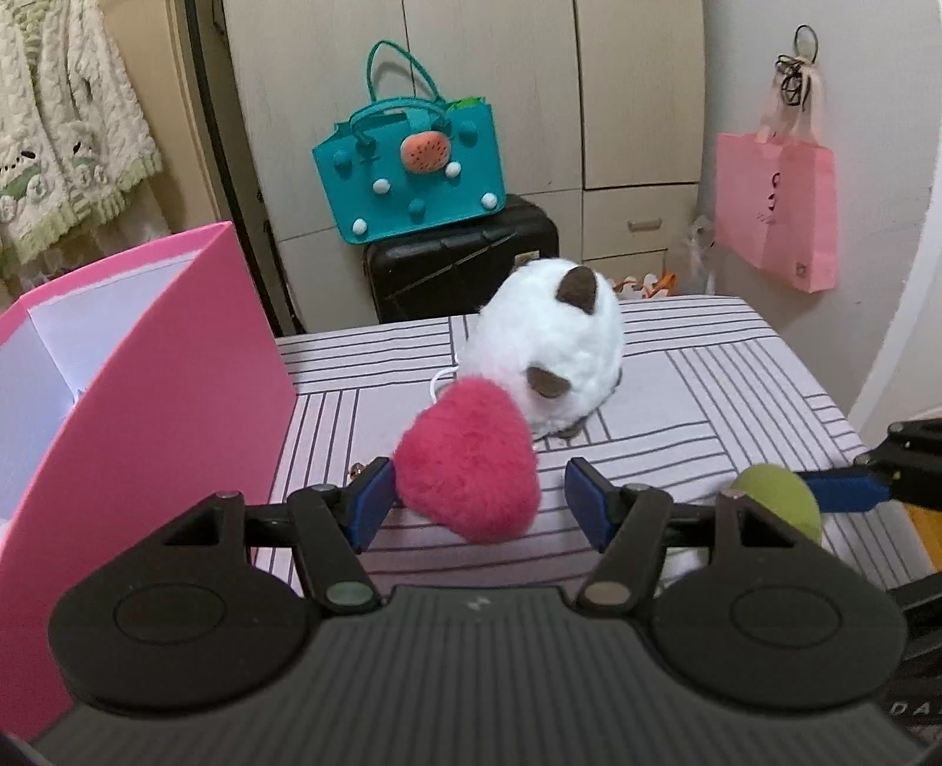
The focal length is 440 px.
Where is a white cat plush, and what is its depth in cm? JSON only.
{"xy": [547, 339], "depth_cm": 17.4}
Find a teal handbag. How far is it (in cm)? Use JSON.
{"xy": [410, 163], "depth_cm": 63.2}
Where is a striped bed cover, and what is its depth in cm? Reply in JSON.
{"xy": [714, 397], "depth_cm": 21.5}
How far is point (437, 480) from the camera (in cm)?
15.4
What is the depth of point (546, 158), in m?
0.89
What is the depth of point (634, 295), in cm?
109.7
